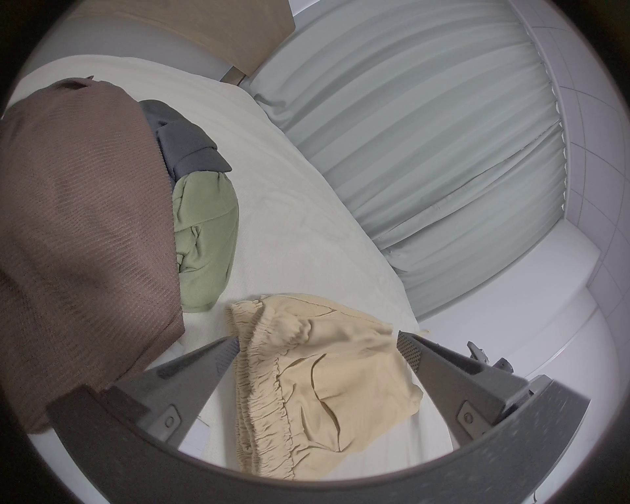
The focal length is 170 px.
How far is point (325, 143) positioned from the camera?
2.938 ft

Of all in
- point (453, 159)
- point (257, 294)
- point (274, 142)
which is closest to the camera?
point (257, 294)

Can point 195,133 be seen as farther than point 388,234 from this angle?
No

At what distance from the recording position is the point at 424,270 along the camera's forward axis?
1.436m

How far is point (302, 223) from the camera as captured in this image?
365 millimetres

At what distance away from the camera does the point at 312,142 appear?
908mm

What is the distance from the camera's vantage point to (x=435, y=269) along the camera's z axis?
56.06 inches

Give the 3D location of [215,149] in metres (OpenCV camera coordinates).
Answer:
(-0.126, -0.130, 0.175)

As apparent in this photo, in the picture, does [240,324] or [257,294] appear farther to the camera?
[257,294]

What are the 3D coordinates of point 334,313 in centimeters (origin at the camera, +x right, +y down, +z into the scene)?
(2.9, 9.2, 24.6)

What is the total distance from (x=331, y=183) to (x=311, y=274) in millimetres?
908

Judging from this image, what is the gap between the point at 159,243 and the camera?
0.279ft

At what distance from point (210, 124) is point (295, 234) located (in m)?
0.288

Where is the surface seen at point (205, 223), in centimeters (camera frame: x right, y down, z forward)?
(-8.9, -2.3, 12.4)

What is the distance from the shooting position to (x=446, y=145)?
2.645 ft

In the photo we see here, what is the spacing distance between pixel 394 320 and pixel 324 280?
43.5cm

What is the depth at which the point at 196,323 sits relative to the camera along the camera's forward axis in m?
0.113

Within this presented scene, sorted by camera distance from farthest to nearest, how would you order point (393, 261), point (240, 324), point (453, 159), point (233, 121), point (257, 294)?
point (393, 261) → point (453, 159) → point (233, 121) → point (257, 294) → point (240, 324)

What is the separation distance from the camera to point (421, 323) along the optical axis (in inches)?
70.56

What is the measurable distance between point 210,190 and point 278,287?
136mm

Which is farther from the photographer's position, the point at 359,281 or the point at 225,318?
the point at 359,281

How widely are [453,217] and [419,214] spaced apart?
12.69 inches

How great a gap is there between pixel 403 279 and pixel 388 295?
0.970 metres
